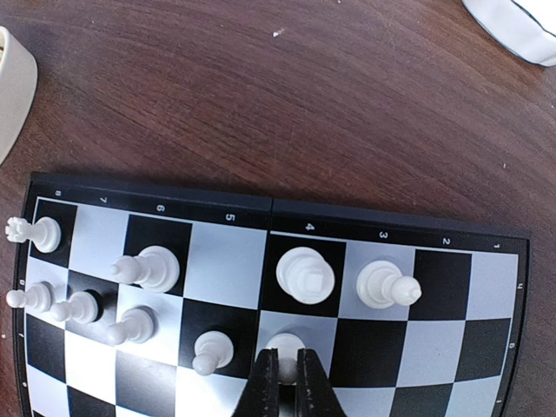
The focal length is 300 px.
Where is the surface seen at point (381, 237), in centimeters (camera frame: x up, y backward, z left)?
(-1.3, -11.9, -4.2)

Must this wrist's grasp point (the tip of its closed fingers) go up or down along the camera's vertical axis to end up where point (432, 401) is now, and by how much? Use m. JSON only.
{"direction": "down", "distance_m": 0.038}

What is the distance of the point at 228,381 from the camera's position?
108mm

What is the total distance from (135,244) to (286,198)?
7.3cm

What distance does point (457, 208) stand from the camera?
138 mm

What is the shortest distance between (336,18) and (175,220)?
153mm

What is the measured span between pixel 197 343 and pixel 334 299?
0.192 ft

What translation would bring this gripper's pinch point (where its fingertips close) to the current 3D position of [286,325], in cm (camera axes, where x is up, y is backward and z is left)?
(0.6, -2.1, 0.0)

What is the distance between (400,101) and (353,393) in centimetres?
15.0

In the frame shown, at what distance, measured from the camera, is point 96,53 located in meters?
0.156

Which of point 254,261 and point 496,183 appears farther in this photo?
point 496,183

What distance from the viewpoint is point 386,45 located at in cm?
15.6

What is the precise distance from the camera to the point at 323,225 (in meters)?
0.120

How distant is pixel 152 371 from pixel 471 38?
0.281 meters

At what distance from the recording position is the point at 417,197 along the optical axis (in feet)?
0.456

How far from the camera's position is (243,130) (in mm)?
145

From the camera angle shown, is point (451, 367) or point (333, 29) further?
point (333, 29)

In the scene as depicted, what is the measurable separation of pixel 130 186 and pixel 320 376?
11.1cm

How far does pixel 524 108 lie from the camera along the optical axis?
15.1cm

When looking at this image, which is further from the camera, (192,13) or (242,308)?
(192,13)

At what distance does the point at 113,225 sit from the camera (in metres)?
0.120

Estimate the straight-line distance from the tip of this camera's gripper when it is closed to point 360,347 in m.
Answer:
0.036

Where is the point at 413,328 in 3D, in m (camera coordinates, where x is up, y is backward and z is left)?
(-0.053, -0.112, -0.057)

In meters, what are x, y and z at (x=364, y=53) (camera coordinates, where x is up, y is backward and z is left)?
(0.090, -0.154, -0.049)

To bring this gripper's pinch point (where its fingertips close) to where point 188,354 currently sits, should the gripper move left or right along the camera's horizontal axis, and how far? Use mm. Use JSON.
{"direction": "left", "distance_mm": 41}
